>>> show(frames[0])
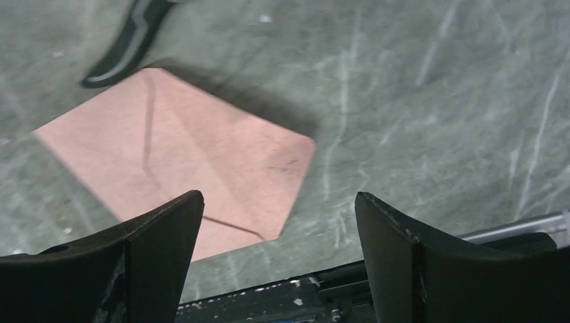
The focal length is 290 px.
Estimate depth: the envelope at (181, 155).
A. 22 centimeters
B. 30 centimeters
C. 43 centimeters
A
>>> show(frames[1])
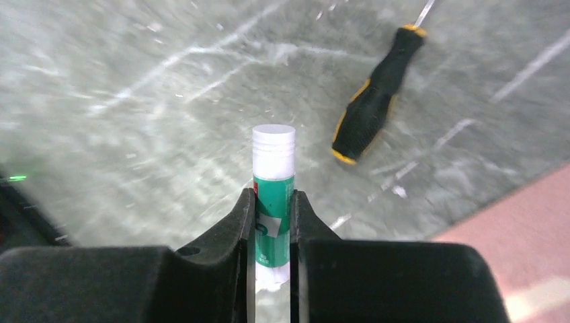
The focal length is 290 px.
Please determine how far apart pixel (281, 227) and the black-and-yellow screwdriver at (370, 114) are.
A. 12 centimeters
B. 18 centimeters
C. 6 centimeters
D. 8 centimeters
D
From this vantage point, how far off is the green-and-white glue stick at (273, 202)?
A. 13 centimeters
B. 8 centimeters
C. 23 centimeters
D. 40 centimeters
A
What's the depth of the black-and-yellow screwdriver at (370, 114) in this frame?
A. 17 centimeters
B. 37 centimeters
A
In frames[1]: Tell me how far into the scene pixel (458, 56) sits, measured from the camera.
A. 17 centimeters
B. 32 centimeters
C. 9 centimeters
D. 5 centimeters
A
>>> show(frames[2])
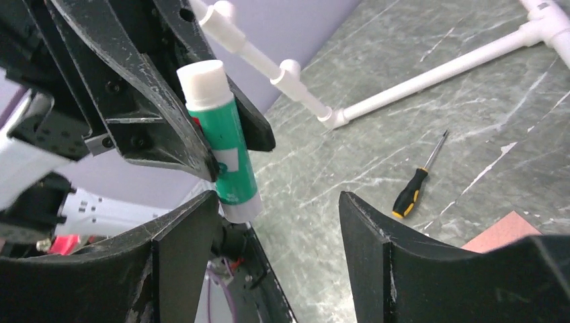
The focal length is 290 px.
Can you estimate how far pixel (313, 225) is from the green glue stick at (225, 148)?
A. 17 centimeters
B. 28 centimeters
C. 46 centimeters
C
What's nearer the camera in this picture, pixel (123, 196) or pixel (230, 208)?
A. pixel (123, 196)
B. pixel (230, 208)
B
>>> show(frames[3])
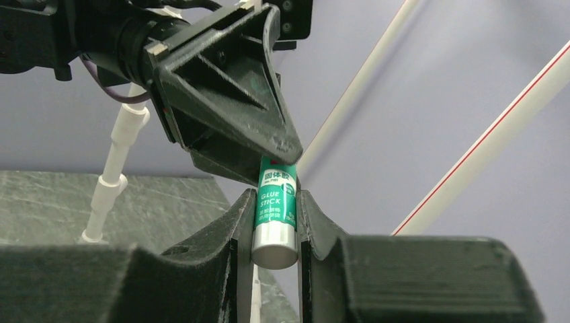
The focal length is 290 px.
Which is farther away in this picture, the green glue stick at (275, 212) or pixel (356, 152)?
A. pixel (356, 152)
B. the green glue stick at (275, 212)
A
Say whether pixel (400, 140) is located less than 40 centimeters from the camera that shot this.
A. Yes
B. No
B
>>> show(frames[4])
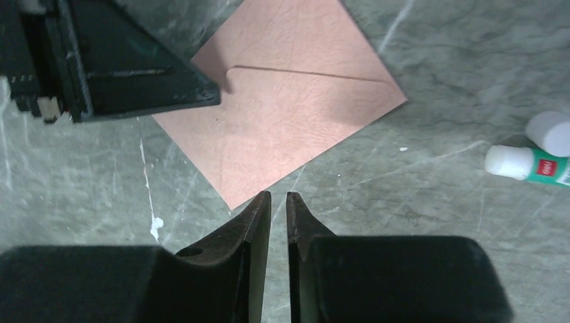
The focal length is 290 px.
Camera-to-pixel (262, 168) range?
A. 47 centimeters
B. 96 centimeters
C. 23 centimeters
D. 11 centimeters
C
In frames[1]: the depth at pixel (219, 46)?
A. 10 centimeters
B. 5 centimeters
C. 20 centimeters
C
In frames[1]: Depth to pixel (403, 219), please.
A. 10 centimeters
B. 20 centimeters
B
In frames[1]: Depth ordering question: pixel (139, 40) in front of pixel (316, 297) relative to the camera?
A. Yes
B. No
B
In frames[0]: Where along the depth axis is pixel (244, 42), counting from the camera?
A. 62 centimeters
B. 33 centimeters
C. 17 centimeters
C
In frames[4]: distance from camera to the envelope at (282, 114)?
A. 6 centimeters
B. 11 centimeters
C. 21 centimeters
C
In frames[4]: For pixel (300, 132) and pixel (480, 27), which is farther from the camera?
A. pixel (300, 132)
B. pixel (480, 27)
A
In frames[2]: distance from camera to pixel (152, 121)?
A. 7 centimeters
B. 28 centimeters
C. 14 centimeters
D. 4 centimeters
C
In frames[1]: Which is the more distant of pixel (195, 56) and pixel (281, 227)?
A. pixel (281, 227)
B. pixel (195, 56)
B
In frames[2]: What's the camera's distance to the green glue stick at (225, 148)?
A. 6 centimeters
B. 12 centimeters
B
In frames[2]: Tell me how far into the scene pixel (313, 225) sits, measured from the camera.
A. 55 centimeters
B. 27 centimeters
A
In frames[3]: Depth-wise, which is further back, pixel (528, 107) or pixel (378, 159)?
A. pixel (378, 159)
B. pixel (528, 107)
A
